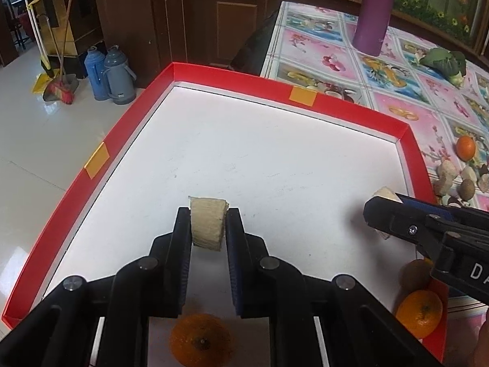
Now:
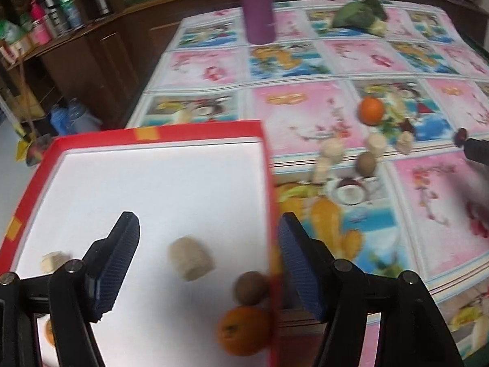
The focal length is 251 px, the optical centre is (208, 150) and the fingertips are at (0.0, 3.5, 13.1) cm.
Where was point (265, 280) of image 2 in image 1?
[430, 270]
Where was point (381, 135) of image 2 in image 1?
[473, 171]
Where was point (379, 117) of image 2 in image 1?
[471, 156]
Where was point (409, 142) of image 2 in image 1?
out of view
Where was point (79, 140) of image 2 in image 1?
[202, 75]
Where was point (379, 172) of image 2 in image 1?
[471, 200]
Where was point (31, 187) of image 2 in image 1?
[130, 113]
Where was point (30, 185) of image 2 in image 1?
[129, 110]
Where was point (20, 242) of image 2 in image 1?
[103, 178]
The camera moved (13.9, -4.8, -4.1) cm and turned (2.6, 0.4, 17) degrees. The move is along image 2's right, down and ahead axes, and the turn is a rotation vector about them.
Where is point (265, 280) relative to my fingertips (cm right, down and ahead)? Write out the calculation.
Match in image 1: (430, 270)
Lens distortion: too large to triangulate
Depth ≈ 15.1 cm
Right of the camera ≈ 3.8 cm
Down from the camera ≈ 8.8 cm
Offset = (right, down, depth) - fingertips = (3.8, 8.8, 15.1) - (0.0, 3.5, 13.1) = (3.8, 5.3, 2.0) cm
Between the fingers? no
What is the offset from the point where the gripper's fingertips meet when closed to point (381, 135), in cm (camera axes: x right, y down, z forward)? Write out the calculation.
Match in image 1: (473, 171)
Lens distortion: too large to triangulate
Depth ≈ 21.6 cm
Right of the camera ≈ 18.0 cm
Down from the camera ≈ -1.5 cm
Offset = (right, down, depth) - fingertips = (18.0, -1.5, 21.6) - (0.0, 3.5, 13.1) = (18.0, -5.0, 8.5) cm
Between the fingers? no
